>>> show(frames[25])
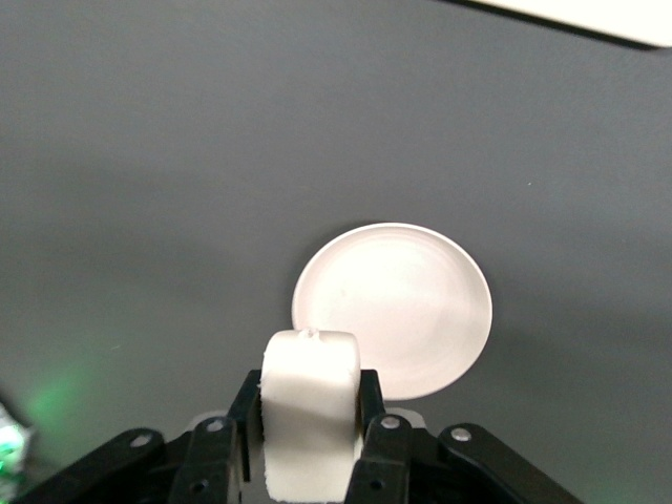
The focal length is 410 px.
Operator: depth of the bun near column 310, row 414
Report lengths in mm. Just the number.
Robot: 139
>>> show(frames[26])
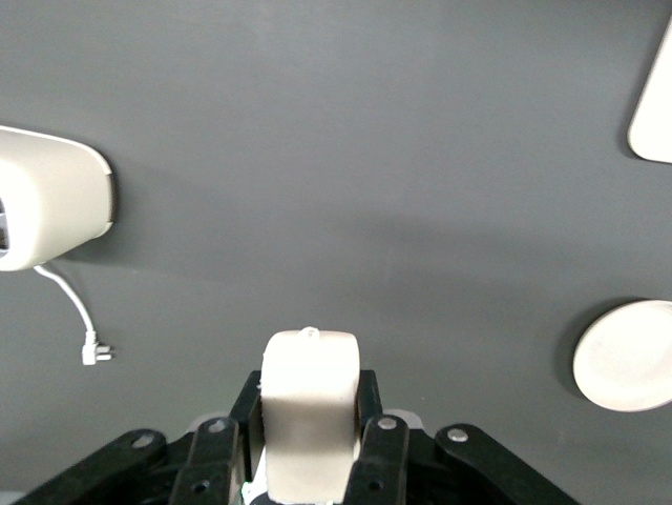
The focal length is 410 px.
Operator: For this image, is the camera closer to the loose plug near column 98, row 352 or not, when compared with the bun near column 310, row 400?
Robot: No
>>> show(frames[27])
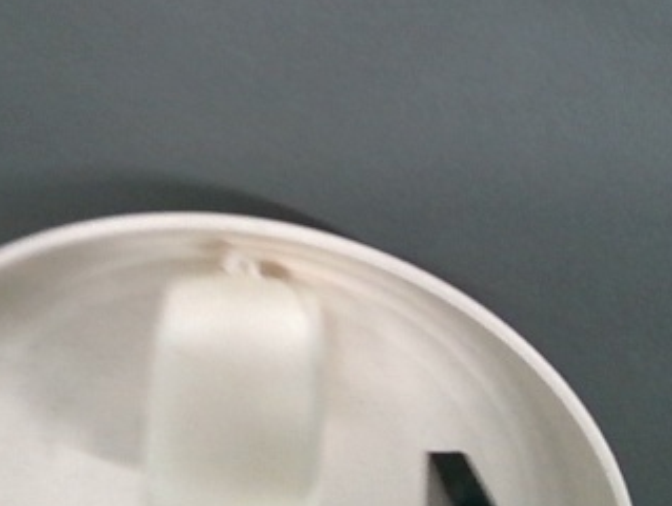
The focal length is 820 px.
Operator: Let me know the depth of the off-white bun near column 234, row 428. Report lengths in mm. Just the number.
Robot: 183
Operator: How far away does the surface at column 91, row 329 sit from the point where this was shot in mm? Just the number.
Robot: 200
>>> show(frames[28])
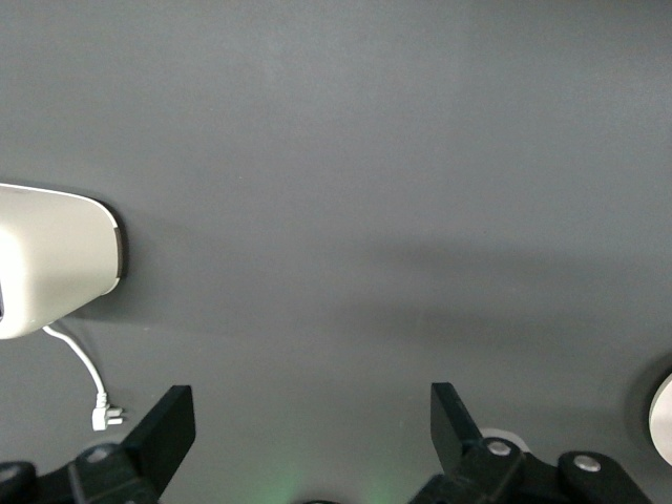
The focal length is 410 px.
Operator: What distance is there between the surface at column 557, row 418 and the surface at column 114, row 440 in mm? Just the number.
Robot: 668
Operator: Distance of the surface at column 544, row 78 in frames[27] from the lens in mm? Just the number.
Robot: 180
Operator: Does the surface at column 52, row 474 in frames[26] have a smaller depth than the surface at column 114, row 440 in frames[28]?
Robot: No
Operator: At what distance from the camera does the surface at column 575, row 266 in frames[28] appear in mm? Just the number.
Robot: 494
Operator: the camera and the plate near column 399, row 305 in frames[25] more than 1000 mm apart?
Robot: No
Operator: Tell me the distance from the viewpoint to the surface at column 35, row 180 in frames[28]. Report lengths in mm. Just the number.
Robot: 525
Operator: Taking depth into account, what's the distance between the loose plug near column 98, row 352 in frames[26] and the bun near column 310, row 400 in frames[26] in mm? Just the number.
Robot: 667
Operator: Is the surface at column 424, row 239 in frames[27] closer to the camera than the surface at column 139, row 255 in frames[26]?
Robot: Yes
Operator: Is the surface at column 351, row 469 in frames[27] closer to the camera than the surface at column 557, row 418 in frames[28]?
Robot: Yes
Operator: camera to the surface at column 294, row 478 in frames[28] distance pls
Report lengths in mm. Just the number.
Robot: 628
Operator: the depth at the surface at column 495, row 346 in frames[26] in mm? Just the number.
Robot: 640
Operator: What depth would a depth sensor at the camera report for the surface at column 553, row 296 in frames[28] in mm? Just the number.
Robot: 508
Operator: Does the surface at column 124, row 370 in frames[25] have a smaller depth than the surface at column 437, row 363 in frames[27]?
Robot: No
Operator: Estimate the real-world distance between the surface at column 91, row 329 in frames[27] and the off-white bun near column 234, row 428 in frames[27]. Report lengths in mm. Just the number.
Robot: 46
